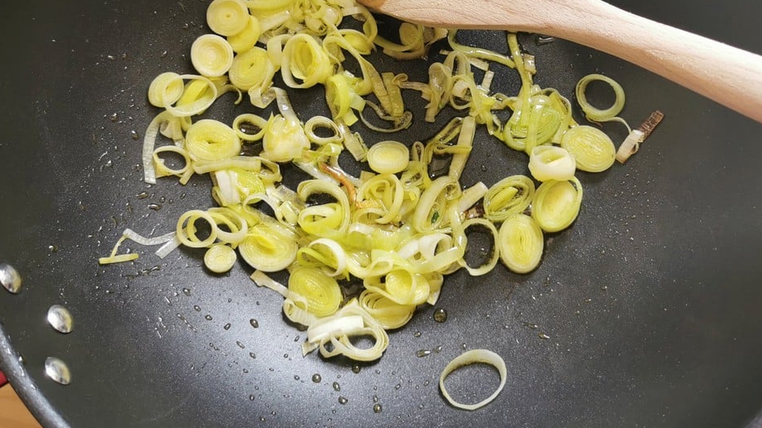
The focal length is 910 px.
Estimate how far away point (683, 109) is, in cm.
33.6
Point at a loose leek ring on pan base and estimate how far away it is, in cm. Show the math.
Pixel: (475, 360)
Edges: (441, 393), (502, 358)
Size in pixels = sqrt((502 - 441)^2 + (393 - 358)^2) = 70 px
Physical size: about 2.5 cm
Depth = focal length * physical size / size in pixels = 910 * 2.5 / 70 = 32.5 cm
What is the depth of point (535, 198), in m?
0.346
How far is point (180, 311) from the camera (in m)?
0.325
